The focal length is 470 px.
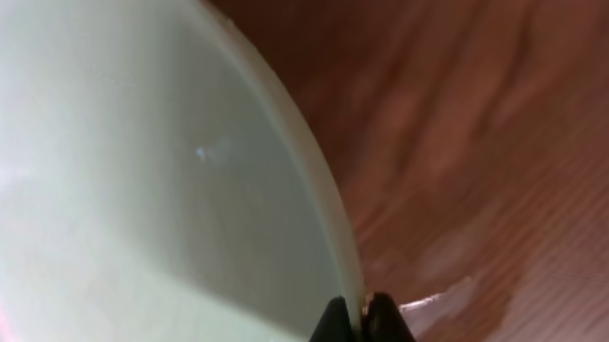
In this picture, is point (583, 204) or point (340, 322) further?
point (583, 204)

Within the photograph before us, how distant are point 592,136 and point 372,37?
0.302 ft

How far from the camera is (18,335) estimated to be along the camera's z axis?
0.582 feet

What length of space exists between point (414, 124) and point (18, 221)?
0.14 metres

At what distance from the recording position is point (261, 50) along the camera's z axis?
0.20 m

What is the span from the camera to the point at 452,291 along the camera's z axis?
182mm

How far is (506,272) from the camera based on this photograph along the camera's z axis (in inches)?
6.95

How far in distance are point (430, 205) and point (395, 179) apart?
1.7cm

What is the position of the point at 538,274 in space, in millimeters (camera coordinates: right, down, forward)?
(89, 40, 173)

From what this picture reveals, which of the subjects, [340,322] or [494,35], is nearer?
[340,322]

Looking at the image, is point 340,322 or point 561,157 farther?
point 561,157

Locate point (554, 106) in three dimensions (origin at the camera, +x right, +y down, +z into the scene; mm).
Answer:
(94, -24, 169)

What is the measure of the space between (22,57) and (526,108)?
0.541 feet

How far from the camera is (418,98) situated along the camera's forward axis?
0.18 m

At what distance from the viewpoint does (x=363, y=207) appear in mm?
190

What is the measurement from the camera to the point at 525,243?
0.17 m

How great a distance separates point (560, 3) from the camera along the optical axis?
16.7 centimetres

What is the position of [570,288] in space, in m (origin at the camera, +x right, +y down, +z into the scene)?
(0.101, 0.045, 0.170)

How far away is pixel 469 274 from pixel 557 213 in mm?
41

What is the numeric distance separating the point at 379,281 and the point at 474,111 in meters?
0.08

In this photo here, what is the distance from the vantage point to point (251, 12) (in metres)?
0.20
